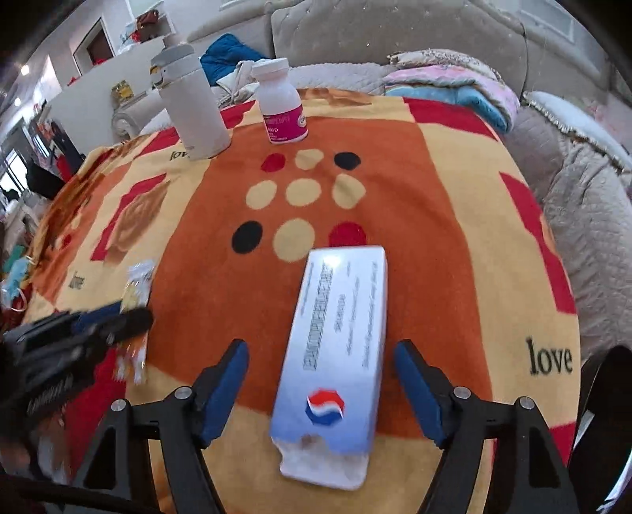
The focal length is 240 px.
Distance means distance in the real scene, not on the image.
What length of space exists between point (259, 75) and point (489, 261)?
276 millimetres

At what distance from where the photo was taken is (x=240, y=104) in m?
0.384

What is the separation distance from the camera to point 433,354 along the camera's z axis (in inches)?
4.59

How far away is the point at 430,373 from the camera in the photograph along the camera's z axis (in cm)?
8.3

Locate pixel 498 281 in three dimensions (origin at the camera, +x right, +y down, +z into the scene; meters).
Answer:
(0.120, 0.001, 0.130)

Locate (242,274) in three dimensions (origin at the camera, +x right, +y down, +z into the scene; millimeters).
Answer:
(-54, -4, 168)

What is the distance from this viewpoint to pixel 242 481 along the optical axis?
98 millimetres

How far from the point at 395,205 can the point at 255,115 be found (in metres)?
0.303

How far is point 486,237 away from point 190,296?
8.90 inches

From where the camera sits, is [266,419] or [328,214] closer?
[266,419]

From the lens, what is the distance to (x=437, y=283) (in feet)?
0.449

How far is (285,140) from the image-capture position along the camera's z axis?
250 millimetres

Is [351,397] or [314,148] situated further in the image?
[314,148]

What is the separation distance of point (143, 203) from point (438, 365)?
1.181 ft

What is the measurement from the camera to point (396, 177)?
0.621ft

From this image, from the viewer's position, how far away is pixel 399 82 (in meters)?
0.590

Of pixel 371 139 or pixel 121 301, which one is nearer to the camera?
pixel 121 301
